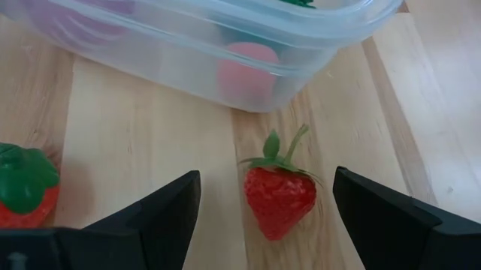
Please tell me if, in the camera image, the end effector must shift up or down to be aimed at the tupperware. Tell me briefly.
The answer is up.
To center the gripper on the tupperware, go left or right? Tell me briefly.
Left, no doubt.
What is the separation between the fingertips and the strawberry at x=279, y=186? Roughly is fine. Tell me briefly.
The gap is 1 centimetre.
